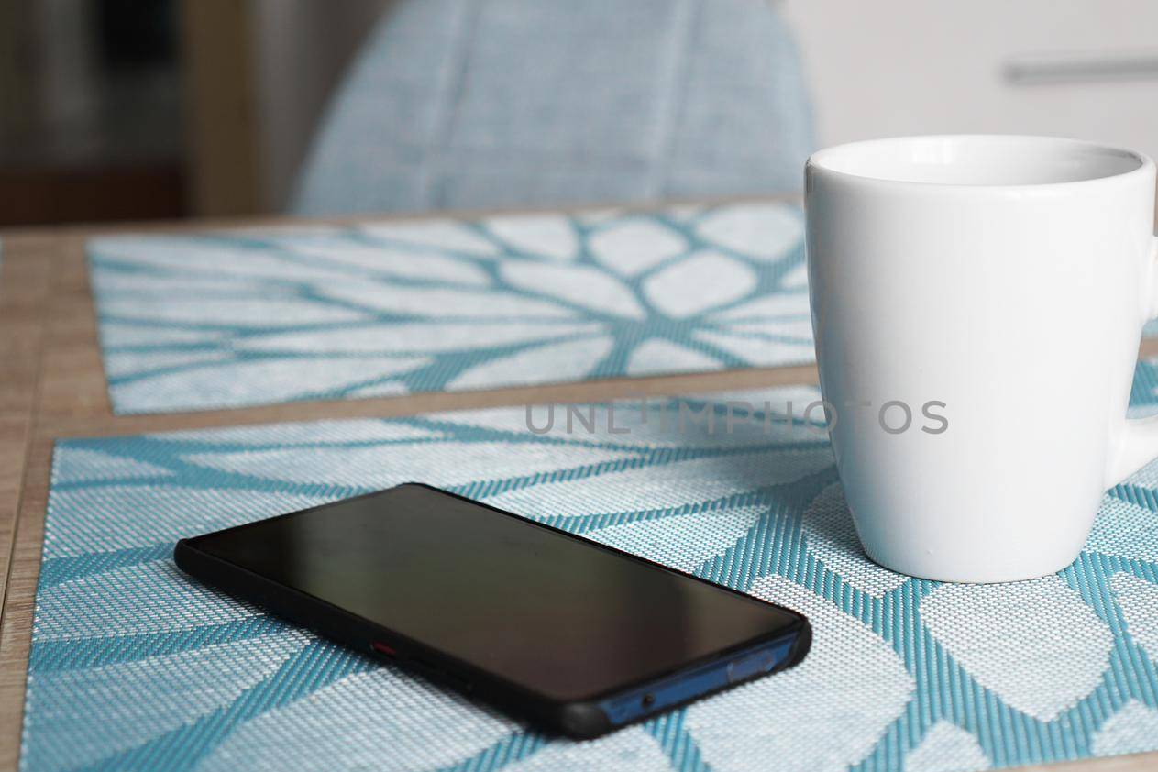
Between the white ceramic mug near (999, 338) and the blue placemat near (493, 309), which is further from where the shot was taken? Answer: The blue placemat.
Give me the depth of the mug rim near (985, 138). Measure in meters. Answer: 0.525 m or so.
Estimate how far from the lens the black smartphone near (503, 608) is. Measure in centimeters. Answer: Roughly 45.8 cm from the viewpoint.
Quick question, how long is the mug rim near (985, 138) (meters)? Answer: Around 0.080 m long.
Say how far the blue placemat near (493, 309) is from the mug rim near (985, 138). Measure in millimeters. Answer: The distance is about 269 mm.
